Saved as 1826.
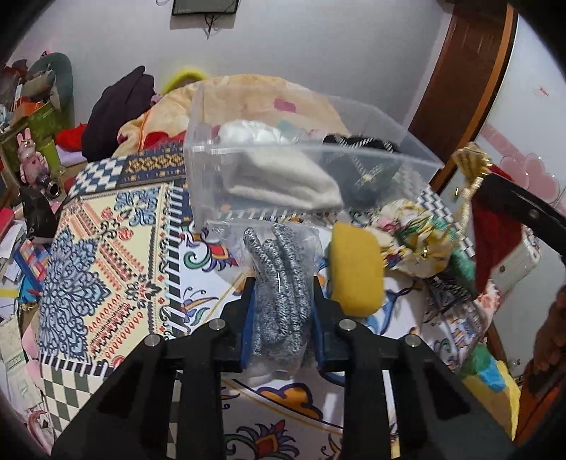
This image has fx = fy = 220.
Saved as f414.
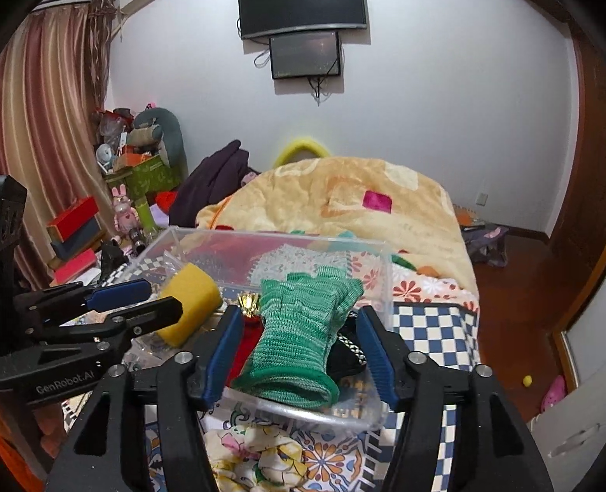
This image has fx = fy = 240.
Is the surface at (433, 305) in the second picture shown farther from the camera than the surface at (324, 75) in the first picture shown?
no
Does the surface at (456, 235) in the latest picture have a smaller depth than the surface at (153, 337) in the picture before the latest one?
no
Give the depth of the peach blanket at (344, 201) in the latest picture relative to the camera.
25.9 in
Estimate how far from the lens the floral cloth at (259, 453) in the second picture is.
4.6 in
